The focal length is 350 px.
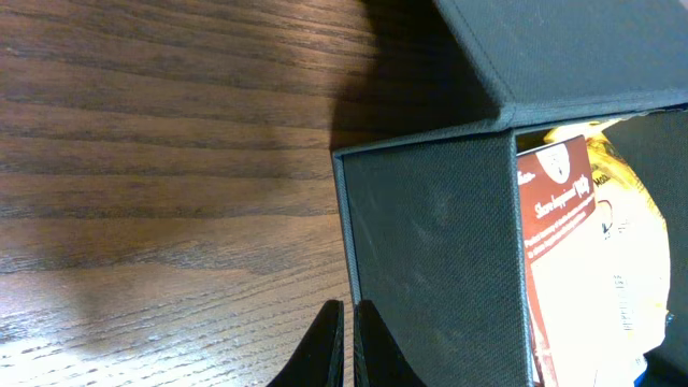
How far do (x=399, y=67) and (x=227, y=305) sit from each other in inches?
5.03

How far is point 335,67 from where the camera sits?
0.485ft

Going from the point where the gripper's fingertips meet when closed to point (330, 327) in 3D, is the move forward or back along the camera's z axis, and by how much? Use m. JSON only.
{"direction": "back", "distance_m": 0.020}

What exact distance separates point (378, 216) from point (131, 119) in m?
0.089

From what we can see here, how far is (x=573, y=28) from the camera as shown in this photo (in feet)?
0.358

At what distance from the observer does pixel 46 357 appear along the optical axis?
0.101 m

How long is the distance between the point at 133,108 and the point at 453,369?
13.2cm

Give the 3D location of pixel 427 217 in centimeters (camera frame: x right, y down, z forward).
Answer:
(2.5, 0.7, 10.8)

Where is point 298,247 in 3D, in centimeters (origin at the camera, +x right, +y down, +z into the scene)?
(-2.0, 2.2, 14.2)

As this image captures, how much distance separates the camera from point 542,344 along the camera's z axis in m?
0.097

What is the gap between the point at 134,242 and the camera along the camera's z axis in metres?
0.112

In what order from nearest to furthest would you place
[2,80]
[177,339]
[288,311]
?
1. [2,80]
2. [177,339]
3. [288,311]

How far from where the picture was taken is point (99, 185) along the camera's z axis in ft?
0.350

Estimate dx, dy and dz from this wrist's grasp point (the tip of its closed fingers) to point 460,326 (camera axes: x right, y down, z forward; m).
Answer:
(0.035, 0.006, 0.009)

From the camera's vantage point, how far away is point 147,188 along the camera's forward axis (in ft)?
0.372

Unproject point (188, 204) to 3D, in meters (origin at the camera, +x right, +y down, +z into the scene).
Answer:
(-0.054, 0.004, 0.120)

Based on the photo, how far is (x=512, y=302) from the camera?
8.7cm

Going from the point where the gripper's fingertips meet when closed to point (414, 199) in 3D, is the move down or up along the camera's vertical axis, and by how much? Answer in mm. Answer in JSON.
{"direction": "up", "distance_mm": 32}

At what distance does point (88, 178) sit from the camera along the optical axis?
4.14 inches

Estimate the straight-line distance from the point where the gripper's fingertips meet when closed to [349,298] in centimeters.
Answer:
6.1

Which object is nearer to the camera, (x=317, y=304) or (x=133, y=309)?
(x=133, y=309)

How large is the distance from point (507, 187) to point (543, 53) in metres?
0.041

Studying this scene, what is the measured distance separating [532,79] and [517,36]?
0.050ft

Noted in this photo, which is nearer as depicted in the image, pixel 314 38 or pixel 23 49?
pixel 23 49

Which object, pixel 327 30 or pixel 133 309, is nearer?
pixel 133 309

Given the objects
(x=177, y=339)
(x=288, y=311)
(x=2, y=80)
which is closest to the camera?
(x=2, y=80)

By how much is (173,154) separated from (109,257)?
1.50 inches
